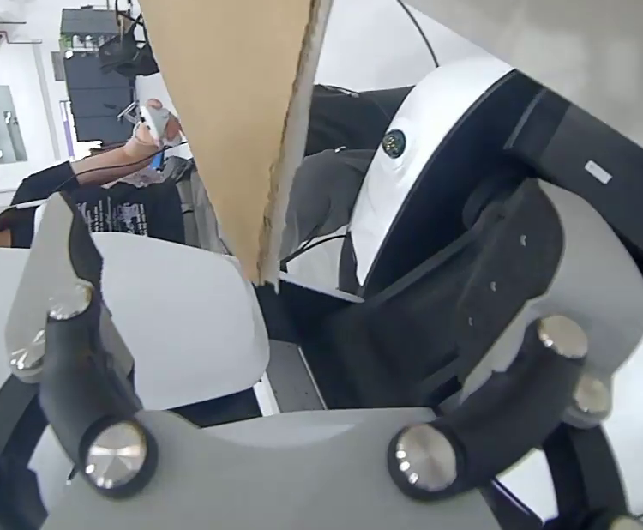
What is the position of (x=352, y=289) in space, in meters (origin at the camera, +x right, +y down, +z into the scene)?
(0.057, 0.051, 0.891)

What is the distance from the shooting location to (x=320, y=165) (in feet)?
2.71

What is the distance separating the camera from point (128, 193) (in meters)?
0.94

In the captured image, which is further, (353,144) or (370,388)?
(353,144)

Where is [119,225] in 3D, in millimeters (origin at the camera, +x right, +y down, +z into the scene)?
(-479, -86, 926)

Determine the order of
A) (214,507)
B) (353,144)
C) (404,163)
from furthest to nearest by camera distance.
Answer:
(353,144) → (404,163) → (214,507)

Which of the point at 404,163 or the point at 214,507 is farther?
the point at 404,163

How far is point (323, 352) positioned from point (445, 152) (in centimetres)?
36.7

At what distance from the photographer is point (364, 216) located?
79.1cm

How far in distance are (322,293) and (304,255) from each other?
28.3cm

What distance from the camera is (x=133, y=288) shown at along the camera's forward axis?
36.1cm

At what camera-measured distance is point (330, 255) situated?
96.1 cm

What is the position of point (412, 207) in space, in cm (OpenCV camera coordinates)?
(14.1, -9.0, 66.3)

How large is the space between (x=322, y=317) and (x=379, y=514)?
656 mm

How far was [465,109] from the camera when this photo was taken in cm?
52.6

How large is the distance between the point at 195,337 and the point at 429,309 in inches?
16.44

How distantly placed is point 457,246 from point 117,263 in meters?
0.51

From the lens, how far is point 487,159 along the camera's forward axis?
0.63 meters

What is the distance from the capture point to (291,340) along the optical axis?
2.270 ft

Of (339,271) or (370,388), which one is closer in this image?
(370,388)

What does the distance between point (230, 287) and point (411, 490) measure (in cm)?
35.9

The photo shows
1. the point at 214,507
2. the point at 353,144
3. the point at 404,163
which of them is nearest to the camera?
the point at 214,507

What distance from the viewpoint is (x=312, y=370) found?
692 mm
